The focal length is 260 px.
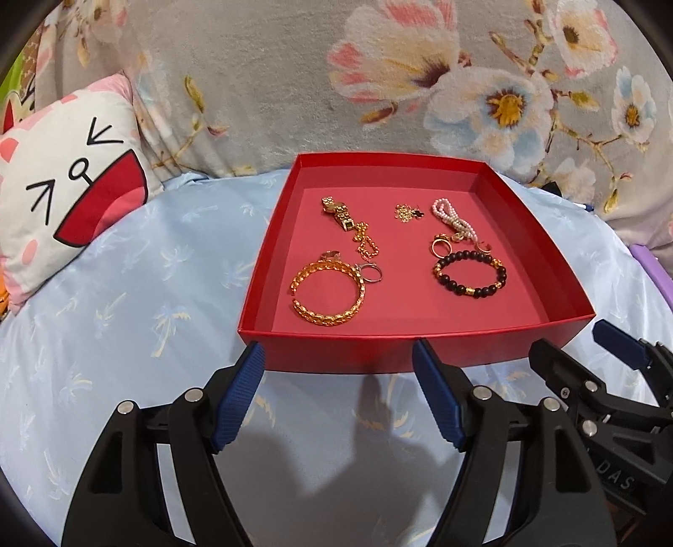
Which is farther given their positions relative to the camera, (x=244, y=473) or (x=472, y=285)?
(x=472, y=285)

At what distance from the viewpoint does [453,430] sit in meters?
0.06

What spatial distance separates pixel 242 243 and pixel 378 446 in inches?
8.43

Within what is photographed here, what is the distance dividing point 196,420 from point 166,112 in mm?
488

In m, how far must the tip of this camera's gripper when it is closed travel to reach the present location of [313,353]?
0.01

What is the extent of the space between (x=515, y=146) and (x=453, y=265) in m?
0.29

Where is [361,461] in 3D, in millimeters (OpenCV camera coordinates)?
(13, 101, 111)

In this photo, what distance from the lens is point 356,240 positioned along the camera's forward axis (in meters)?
0.24

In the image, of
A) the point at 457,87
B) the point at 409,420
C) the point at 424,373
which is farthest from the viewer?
the point at 457,87

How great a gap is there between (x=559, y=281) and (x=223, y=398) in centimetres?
24.5

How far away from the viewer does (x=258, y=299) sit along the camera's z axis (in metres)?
0.15

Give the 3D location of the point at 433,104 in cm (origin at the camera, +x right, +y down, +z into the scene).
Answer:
(13.8, -24.1, 29.4)

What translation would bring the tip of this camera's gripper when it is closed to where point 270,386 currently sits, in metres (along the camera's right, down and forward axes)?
(-0.041, 0.036, 0.016)

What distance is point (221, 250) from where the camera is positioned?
241mm

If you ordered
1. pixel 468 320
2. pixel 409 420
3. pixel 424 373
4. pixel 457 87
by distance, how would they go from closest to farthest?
pixel 424 373 → pixel 409 420 → pixel 468 320 → pixel 457 87

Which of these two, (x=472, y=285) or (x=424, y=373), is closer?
(x=424, y=373)

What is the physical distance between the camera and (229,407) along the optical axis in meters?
0.07

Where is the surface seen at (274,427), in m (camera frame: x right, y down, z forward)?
(-0.036, 0.088, 0.126)

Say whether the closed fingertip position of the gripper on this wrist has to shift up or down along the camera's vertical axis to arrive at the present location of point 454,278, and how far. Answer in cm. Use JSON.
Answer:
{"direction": "up", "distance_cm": 3.0}

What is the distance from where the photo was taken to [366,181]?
30.9 centimetres

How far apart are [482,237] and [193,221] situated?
13.12 inches

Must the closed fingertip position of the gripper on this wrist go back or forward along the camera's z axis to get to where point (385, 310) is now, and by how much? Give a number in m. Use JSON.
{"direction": "forward", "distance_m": 0.059}

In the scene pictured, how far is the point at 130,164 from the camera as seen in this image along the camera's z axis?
0.29 m

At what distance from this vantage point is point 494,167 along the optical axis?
350mm

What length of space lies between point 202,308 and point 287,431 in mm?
123

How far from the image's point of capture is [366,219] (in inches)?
10.51

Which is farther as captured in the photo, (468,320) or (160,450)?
(468,320)
